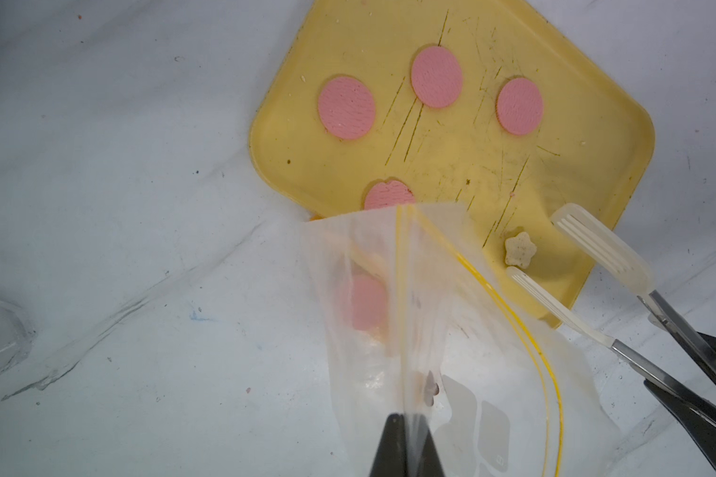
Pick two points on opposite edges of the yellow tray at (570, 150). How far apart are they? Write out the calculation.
Actual span ≈ 31.2 cm
Edges: (295, 38), (625, 208)
Span in the image = √((625 - 295)² + (208 - 38)²) = 371 px
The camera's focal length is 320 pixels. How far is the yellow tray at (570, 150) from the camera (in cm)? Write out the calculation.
Depth = focal length · actual span / span in the image = 320 · 31.2 / 371 = 26.9 cm
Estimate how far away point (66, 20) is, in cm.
20.0
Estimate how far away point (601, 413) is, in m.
0.339
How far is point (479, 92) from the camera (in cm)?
26.1
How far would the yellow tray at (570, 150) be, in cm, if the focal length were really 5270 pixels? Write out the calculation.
Depth = focal length · actual span / span in the image = 5270 · 31.2 / 371 = 443.2 cm
